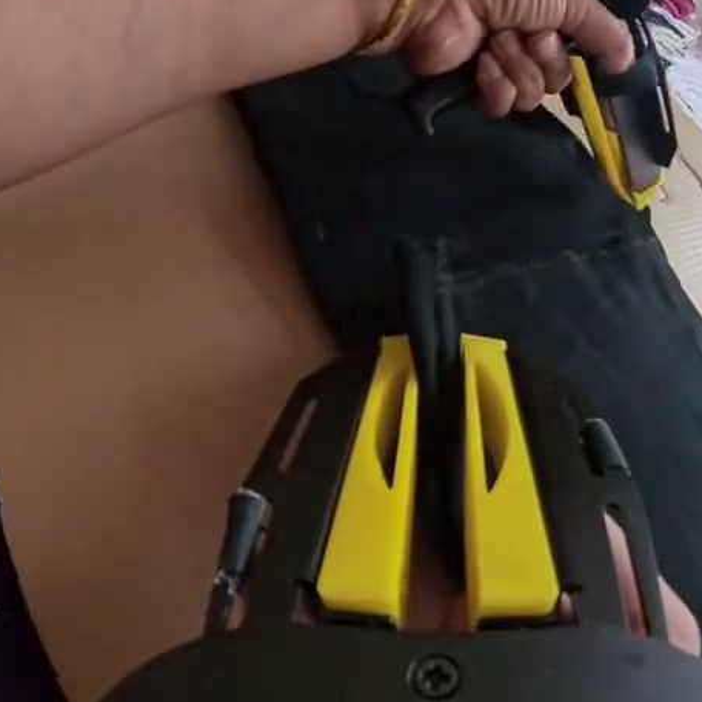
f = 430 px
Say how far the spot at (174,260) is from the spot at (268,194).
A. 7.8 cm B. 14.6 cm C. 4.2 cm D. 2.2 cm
A. 7.8 cm
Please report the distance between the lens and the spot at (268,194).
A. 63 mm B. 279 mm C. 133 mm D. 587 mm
B. 279 mm
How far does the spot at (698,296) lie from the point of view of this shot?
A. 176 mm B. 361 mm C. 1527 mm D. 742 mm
B. 361 mm
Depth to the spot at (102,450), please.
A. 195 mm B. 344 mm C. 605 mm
A. 195 mm
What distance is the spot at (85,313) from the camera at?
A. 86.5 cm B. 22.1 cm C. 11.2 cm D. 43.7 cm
B. 22.1 cm
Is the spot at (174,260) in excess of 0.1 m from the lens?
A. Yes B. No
A. Yes
